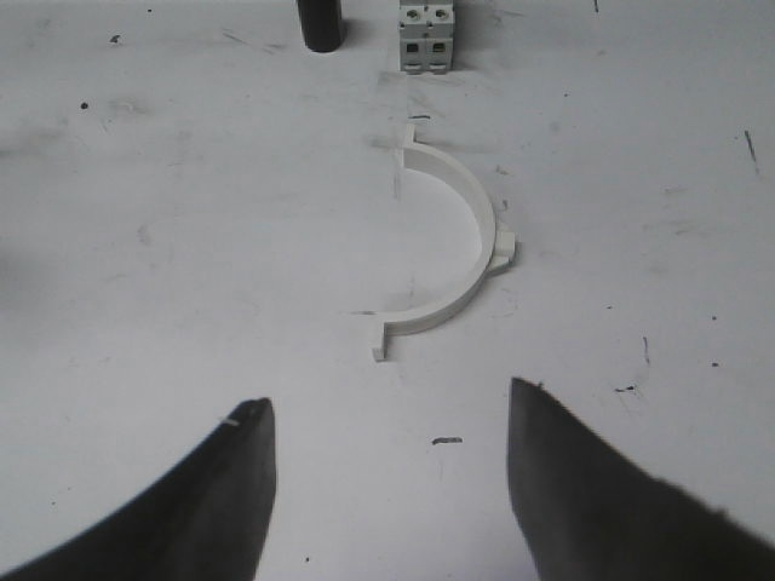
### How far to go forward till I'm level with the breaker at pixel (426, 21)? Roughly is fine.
Approximately 32 cm.

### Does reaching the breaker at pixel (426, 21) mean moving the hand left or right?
Right.

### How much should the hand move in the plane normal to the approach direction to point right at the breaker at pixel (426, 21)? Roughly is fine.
2 cm right / 9 cm up.

